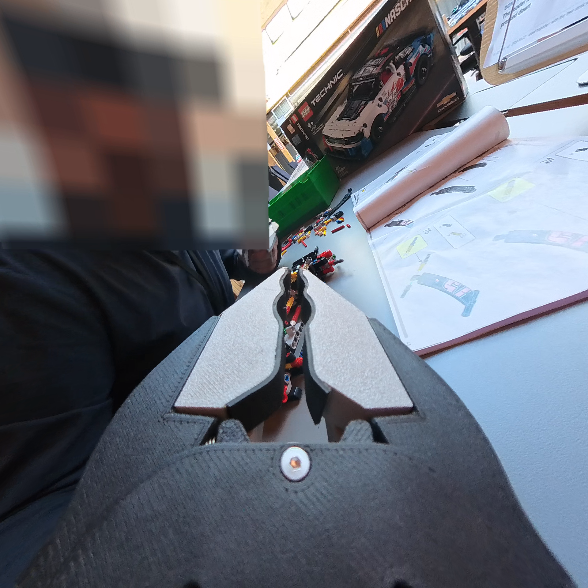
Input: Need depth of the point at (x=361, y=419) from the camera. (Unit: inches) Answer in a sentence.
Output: The distance between the lens and the point at (x=361, y=419) is 2.5 inches.
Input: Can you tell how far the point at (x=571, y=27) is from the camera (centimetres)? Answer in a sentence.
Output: Seen from the camera, the point at (x=571, y=27) lies at a depth of 20.4 centimetres.
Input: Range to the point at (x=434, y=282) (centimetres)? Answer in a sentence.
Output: From where the picture was taken, the point at (x=434, y=282) is about 20.2 centimetres away.
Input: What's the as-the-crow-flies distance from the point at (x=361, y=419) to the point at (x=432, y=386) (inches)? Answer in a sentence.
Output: The point at (x=432, y=386) lies at a distance from the point at (x=361, y=419) of about 1.0 inches.
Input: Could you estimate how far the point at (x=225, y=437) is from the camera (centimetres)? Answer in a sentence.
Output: From the viewpoint of this photo, the point at (x=225, y=437) is 5.7 centimetres away.
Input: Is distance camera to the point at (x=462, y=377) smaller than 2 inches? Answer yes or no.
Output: No
